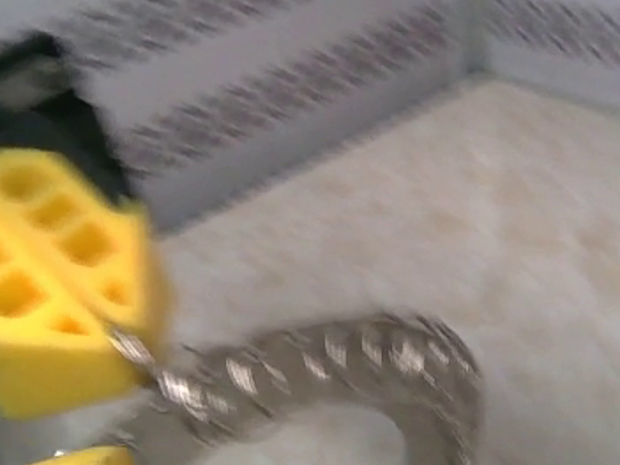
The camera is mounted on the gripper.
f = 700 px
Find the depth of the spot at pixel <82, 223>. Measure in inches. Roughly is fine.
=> 7 inches.
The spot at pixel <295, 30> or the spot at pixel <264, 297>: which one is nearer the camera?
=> The spot at pixel <264, 297>.
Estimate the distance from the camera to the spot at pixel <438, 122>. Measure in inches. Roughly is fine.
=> 34 inches.
